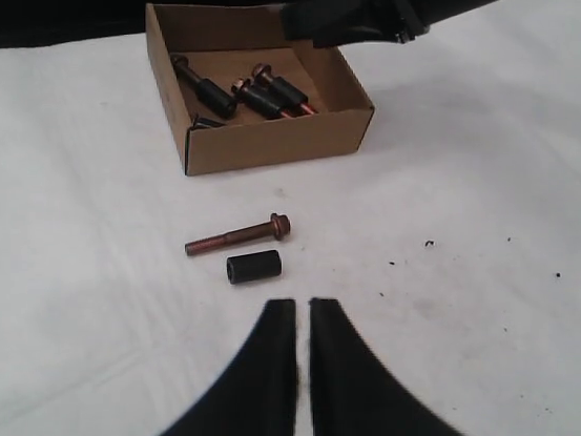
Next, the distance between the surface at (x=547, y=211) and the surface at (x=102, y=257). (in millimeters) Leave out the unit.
354
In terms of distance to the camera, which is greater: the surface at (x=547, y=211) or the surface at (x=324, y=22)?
surface at (x=547, y=211)
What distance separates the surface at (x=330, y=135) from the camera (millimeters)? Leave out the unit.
403
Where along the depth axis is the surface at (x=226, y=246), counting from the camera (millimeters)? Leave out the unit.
356
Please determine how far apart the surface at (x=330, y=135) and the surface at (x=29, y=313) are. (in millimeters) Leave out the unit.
238
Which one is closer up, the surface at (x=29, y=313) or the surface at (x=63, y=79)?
surface at (x=29, y=313)
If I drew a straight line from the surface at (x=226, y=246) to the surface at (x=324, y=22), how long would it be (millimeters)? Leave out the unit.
160
